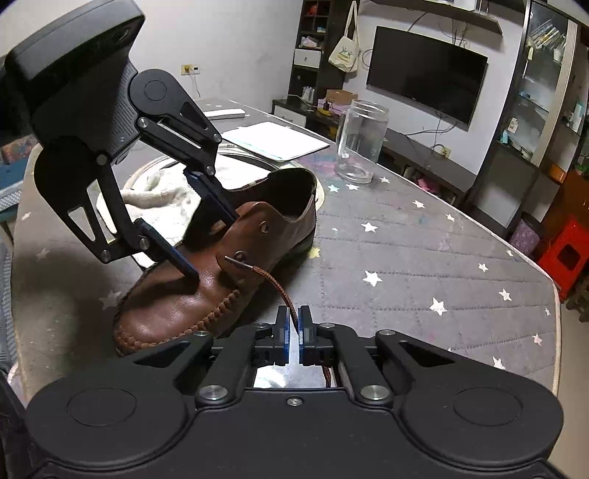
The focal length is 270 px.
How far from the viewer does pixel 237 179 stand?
440 millimetres

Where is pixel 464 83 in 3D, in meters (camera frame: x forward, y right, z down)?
(1.608, 1.357, -1.292)

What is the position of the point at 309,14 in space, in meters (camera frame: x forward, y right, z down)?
(1.962, 0.141, -2.218)

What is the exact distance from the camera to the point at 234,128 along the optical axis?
2.075ft

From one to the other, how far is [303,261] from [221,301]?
0.441 feet

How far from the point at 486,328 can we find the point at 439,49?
2.364 m

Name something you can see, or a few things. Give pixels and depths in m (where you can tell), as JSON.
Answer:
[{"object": "glass jar", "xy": [363, 142]}, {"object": "brown shoelace", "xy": [274, 283]}, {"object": "brown leather shoe", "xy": [220, 265], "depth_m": 0.198}]

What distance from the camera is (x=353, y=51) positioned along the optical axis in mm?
2099

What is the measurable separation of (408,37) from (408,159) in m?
1.188

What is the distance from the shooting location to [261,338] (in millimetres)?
100

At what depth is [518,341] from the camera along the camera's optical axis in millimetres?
255

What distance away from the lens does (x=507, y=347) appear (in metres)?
0.248

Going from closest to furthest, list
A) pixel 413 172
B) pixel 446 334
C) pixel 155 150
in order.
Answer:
pixel 446 334 < pixel 155 150 < pixel 413 172

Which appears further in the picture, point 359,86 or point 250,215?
point 359,86

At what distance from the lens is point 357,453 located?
0.121 feet

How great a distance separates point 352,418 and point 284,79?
116.34 inches

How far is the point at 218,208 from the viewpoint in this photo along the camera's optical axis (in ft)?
0.680

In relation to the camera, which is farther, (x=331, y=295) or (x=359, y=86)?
(x=359, y=86)
